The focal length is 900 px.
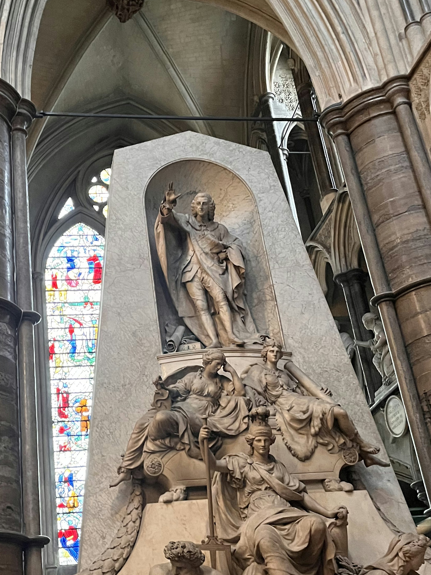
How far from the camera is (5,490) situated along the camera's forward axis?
23.0 ft

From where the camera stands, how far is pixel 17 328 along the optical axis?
8161 millimetres

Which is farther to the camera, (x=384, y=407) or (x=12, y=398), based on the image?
(x=384, y=407)

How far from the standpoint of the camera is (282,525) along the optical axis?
5634 mm

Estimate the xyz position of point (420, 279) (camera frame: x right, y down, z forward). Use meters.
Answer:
(1.96, -0.08, 8.86)

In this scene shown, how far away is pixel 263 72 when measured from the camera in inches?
570

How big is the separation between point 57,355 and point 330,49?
6.28 m

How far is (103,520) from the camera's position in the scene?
6.47 meters

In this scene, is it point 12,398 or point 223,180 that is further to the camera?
point 223,180

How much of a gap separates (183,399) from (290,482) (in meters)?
1.21

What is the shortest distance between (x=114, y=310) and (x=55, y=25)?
7.29m

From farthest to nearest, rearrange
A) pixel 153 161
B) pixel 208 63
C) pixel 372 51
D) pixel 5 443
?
pixel 208 63 → pixel 372 51 → pixel 153 161 → pixel 5 443

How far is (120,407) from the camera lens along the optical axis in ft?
23.3

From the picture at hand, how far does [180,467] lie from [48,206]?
9.31 meters

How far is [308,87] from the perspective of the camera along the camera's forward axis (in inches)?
532

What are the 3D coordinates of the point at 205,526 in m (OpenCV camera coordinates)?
(-0.07, 1.69, 6.34)

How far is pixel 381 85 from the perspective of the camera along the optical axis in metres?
9.96

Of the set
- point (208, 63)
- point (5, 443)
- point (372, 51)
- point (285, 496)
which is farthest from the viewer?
point (208, 63)

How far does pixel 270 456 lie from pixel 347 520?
0.68 meters

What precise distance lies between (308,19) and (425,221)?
2.94 m

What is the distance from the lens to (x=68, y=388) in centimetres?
1353

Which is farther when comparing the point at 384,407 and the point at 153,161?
the point at 384,407

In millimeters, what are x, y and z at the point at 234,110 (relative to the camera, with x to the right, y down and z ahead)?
(297, -2904, 15027)
